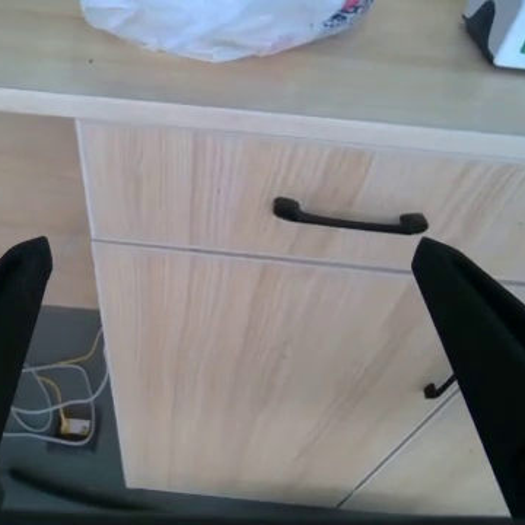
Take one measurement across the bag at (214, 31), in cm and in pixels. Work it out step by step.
True size ≈ 18.3 cm
Edges: (108, 31), (340, 31)
Apparent size = 340 - 108 = 232 px
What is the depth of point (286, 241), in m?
0.425
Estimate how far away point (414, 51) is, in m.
0.396
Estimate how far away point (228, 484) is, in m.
0.907
